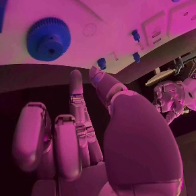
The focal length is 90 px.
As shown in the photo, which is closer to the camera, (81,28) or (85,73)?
(81,28)

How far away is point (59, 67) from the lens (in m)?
0.202

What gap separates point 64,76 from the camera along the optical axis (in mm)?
250

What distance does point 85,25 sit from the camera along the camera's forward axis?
0.120m

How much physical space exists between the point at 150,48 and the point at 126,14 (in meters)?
0.197

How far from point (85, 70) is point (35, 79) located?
0.140 meters

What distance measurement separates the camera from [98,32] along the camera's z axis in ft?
0.470

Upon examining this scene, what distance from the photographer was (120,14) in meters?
0.118

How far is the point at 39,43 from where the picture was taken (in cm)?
8.9

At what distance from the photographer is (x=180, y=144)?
1.666 metres

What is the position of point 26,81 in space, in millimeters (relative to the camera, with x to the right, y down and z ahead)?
(-162, -35, 171)

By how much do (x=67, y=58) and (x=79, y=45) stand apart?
0.121 feet

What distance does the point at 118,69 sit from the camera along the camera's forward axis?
0.349 meters

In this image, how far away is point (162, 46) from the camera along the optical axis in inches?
10.72

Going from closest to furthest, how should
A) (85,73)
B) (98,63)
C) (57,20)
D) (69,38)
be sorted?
(57,20), (69,38), (98,63), (85,73)

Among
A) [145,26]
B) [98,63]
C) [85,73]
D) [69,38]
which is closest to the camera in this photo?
[69,38]

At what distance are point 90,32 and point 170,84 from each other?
0.274 meters

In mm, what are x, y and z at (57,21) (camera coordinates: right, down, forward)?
(-48, -73, 89)

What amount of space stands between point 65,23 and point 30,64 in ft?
0.318

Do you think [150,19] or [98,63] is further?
[98,63]

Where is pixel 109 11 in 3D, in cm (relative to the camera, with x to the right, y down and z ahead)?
(1.4, -9.9, 10.8)

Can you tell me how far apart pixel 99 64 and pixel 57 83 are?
5.41 inches
